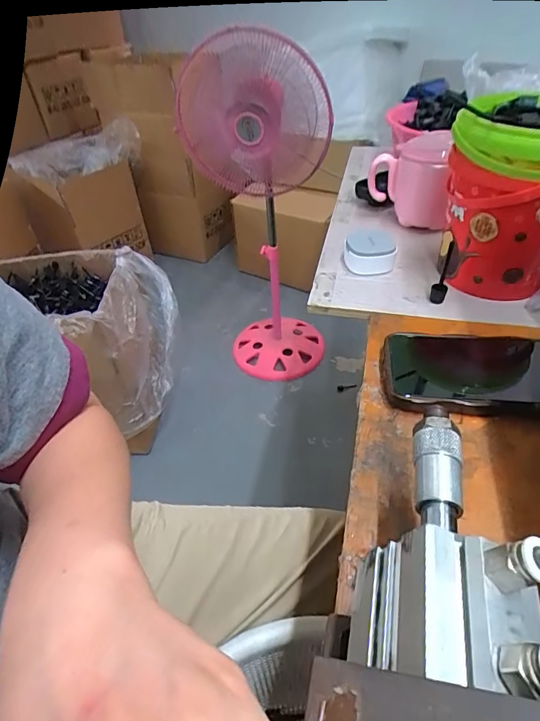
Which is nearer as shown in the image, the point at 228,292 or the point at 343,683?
the point at 343,683

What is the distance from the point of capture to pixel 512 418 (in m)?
0.312

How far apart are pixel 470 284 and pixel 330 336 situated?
115.3cm

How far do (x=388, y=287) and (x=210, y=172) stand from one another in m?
0.753

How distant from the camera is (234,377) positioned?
1.384m

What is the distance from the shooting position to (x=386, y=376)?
1.157 feet

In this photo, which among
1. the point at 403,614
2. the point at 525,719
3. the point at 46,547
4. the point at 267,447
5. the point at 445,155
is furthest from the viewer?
the point at 267,447

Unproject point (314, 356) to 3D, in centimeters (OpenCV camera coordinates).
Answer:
(14.6, -1.3, 140.1)

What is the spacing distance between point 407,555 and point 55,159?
7.061ft

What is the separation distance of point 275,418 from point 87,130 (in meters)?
1.919

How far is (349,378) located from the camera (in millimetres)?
1331

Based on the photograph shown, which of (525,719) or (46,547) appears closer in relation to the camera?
(525,719)

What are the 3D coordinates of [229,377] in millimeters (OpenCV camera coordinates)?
(-133, 55, 1391)

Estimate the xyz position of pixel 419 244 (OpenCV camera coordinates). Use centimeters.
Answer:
(17.7, -13.7, 50.5)

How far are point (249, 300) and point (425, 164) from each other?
4.068 ft

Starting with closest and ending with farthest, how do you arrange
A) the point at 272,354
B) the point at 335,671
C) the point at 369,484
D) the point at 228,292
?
the point at 335,671 → the point at 369,484 → the point at 272,354 → the point at 228,292

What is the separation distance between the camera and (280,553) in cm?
41.8

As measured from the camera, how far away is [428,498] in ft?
0.659

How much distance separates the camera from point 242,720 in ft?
0.418

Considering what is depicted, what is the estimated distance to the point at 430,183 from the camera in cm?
49.9

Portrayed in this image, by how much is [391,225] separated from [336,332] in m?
1.015

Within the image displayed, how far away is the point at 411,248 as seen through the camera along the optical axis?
0.501 m

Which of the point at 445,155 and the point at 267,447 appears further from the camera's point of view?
the point at 267,447
